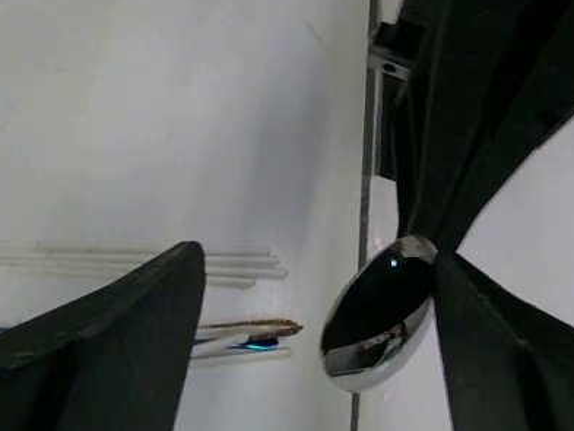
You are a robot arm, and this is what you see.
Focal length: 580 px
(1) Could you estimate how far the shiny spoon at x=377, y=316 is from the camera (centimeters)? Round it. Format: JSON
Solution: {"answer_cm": 16}
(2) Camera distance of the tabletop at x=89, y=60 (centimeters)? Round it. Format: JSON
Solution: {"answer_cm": 52}
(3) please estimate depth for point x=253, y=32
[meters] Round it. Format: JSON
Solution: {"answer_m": 0.61}
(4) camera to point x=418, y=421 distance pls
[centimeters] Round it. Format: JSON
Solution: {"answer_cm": 50}
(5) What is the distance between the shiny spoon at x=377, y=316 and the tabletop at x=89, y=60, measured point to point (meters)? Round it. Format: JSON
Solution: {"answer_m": 0.44}
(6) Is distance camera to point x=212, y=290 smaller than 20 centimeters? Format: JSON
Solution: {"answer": false}
